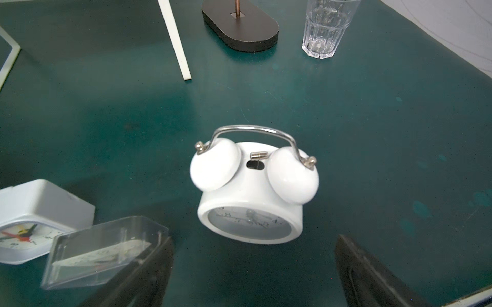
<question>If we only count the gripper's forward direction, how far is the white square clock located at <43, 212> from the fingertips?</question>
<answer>3.4 centimeters or so.</answer>
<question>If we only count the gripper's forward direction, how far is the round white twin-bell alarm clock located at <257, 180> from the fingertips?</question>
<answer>2.5 centimeters or so.</answer>
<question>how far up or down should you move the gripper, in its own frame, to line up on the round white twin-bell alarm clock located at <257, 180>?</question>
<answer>Shift 2.6 centimeters up.</answer>
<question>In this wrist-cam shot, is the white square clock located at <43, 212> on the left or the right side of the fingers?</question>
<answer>From what I can see, left.</answer>
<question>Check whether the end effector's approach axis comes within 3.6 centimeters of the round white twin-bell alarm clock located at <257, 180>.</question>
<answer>Yes</answer>
